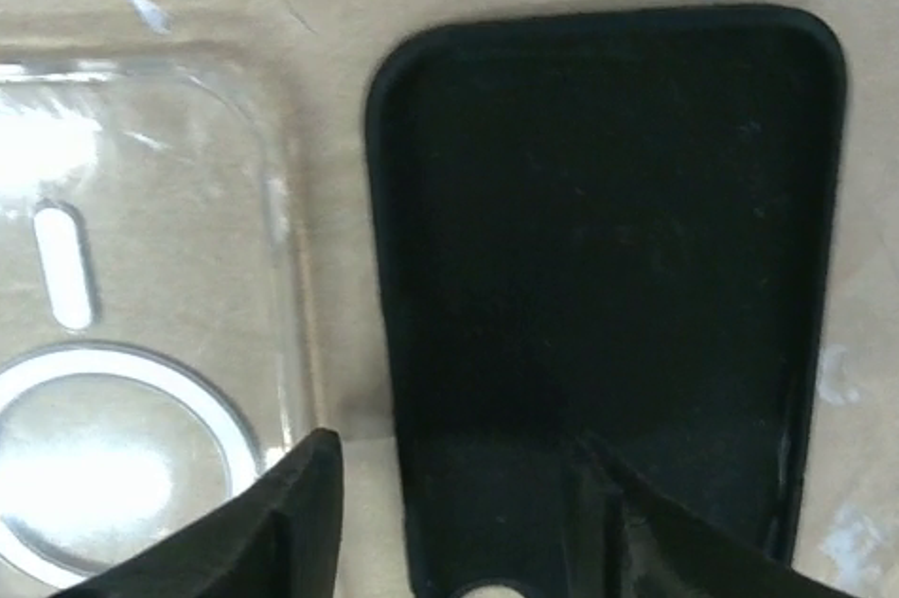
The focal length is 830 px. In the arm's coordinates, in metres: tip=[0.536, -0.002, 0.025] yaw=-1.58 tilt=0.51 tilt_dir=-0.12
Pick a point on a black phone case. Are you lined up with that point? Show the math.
Black phone case: pixel (602, 148)
Spot straight below the gripper: (449, 429)
Offset right in the picture ~ 0.025 m
Offset up in the picture ~ 0.052 m
Picture right, in the arm's axes = (cos(yaw), sin(yaw)) = (cos(-1.58), sin(-1.58)) = (-0.009, -1.000)
Picture up, in the arm's axes = (-sin(yaw), cos(yaw)) = (1.000, -0.009)
Move = offset right * picture right + offset up * picture up = 0.025 * (-0.009, -1.000) + 0.052 * (1.000, -0.009) = (0.052, -0.025) m
Target = tip + move = (0.536, -0.002) + (0.052, -0.025) = (0.588, -0.027) m
Length of the move = sqrt(0.052**2 + (-0.025)**2) = 0.058 m
Lined up (within 0.02 m)? 0.058 >= 0.02, so no
